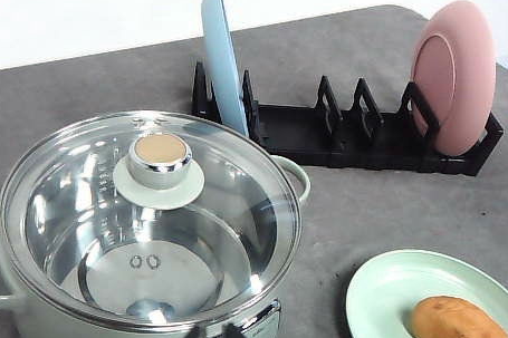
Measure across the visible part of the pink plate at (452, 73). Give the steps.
Physical size ≈ 19.3 cm
Opposite edges: (453, 2), (453, 155)
Size in pixels = 155 − 2 = 153 px
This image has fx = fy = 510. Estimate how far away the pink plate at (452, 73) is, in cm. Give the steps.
Depth = focal length × physical size / size in pixels = 510 × 19.3 / 153 = 64.3 cm
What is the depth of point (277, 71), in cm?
86.5
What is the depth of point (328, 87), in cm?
70.1
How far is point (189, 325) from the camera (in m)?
0.344
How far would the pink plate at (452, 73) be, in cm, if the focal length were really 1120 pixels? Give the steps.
Depth = focal length × physical size / size in pixels = 1120 × 19.3 / 153 = 141.3 cm
